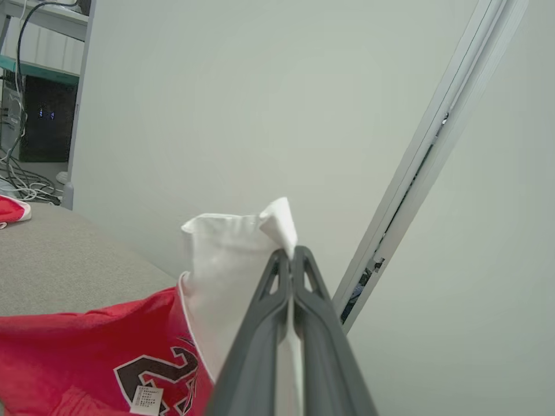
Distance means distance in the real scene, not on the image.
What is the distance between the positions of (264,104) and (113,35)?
526 millimetres

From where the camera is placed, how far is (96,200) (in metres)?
0.96

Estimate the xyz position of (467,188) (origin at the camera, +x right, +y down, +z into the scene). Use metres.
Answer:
(0.345, -0.037, 0.507)

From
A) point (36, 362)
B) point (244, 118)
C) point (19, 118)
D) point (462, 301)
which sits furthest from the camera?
point (19, 118)

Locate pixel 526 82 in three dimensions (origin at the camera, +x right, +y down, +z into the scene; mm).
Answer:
(409, -208, 457)

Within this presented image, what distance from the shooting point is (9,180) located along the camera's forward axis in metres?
1.35

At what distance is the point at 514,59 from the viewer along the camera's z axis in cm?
46.3

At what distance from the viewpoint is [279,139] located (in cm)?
65.5

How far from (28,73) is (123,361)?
5.698 feet

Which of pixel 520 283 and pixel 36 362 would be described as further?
pixel 520 283

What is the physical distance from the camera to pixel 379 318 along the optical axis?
591 mm

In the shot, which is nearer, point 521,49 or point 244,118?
point 521,49

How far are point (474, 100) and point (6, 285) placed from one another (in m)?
0.75

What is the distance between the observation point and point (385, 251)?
58.1 centimetres

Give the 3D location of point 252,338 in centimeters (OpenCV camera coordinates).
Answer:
(-0.6, 3.0, 6.4)

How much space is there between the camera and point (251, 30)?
0.66 metres

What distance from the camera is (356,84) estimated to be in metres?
0.57

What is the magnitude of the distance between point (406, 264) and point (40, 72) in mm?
1831

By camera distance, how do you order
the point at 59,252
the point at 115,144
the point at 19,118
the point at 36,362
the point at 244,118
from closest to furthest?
the point at 36,362 → the point at 59,252 → the point at 244,118 → the point at 115,144 → the point at 19,118

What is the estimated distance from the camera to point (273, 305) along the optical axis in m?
0.07

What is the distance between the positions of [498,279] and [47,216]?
2.790ft

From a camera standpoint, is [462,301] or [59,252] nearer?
[59,252]

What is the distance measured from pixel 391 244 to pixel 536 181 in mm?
262
